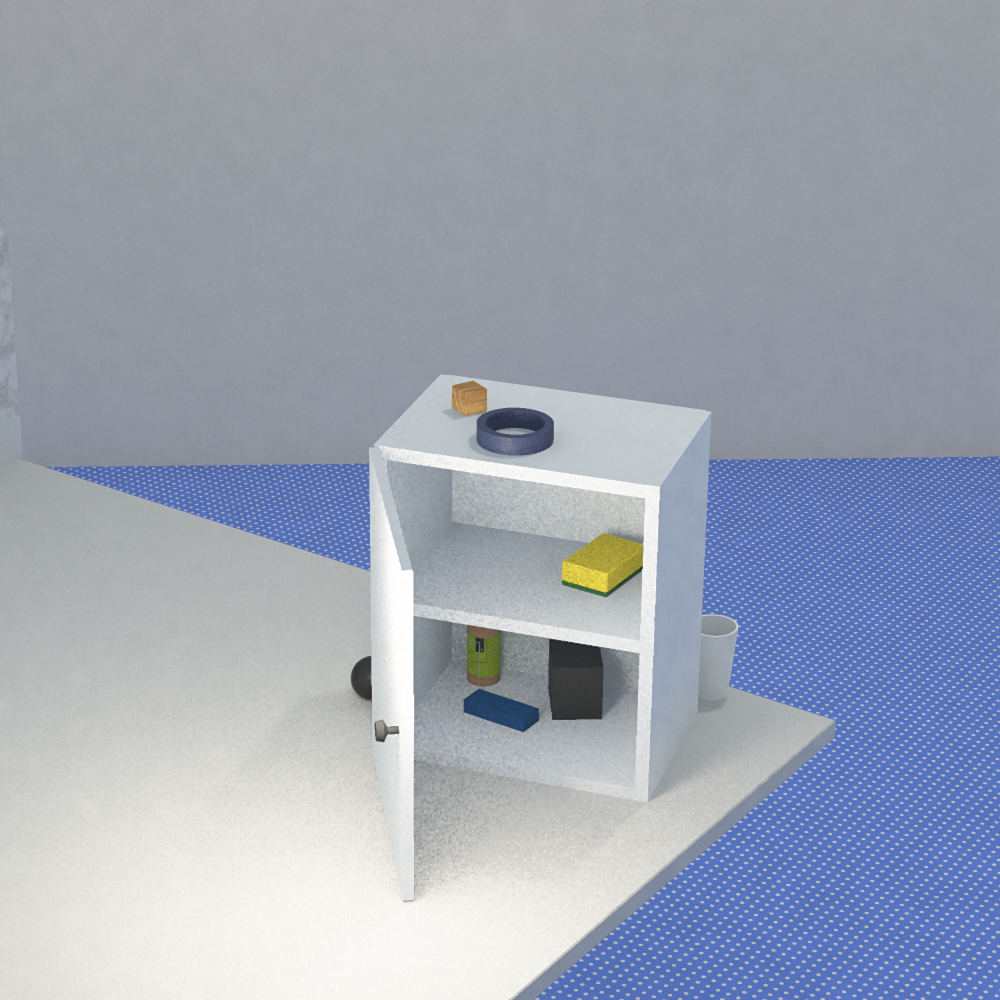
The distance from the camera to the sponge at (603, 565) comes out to 11.7 feet.
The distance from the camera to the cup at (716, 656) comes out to 12.3 feet.
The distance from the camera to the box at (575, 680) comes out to 12.1 feet.
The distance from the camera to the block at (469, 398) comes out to 11.6 feet.
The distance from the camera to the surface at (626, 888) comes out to 11.0 feet.
